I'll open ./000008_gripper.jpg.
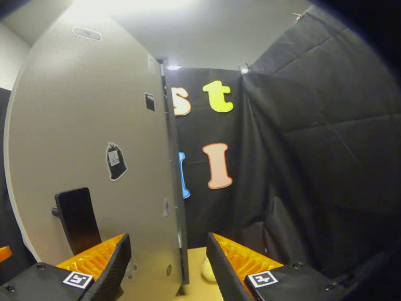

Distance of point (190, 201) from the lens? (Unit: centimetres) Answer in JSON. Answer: {"value_cm": 54.8}
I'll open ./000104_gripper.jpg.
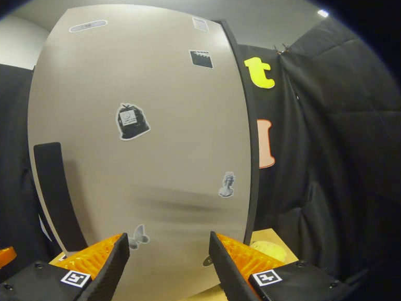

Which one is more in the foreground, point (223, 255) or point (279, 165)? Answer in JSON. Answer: {"value": "point (223, 255)"}
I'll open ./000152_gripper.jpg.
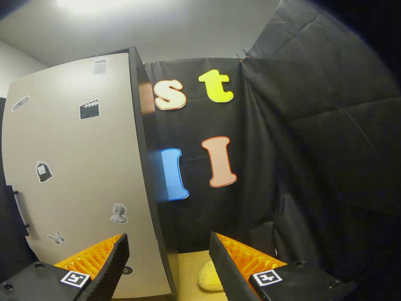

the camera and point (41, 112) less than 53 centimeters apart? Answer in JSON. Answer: {"value": true}
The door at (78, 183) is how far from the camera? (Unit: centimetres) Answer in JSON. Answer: {"value_cm": 24.8}
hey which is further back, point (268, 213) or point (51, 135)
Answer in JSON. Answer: {"value": "point (268, 213)"}
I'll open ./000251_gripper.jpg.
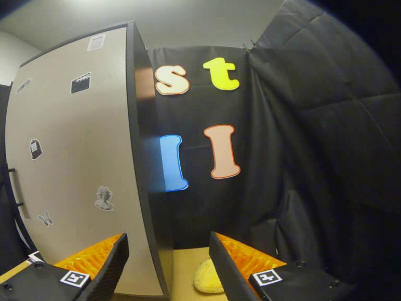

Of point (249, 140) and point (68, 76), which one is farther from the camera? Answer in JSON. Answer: {"value": "point (249, 140)"}
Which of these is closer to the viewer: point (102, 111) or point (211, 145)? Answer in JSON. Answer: {"value": "point (102, 111)"}
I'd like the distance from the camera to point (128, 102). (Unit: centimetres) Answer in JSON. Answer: {"value_cm": 22.1}
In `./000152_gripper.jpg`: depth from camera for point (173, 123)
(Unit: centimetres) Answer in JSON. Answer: {"value_cm": 64.6}
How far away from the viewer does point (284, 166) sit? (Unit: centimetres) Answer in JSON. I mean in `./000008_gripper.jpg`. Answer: {"value_cm": 51.3}
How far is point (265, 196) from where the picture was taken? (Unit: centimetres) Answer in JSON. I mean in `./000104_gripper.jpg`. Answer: {"value_cm": 69.7}
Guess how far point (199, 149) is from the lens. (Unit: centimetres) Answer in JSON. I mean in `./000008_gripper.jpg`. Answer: {"value_cm": 58.9}
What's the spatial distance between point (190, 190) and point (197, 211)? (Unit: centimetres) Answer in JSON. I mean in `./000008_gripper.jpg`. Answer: {"value_cm": 9.2}
